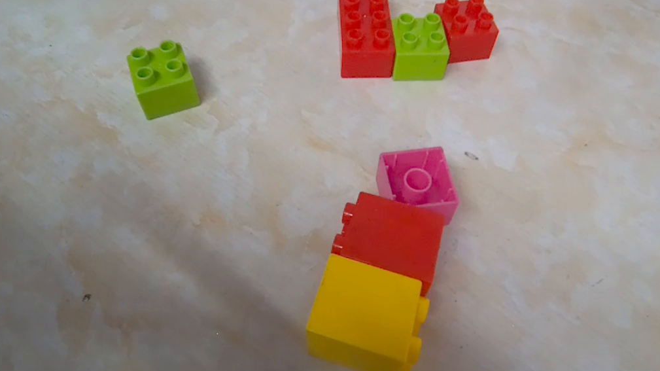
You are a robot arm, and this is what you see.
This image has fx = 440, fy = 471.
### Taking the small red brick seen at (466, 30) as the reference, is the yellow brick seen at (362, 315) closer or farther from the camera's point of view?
Closer.

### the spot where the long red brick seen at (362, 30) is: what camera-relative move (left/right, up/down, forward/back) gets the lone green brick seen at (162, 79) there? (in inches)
Right by 4.4 inches; up by 1.4 inches; forward by 1.0 inches.

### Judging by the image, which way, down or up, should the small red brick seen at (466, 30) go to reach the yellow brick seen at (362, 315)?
Down.

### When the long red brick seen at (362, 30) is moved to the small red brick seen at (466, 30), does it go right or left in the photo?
Right.

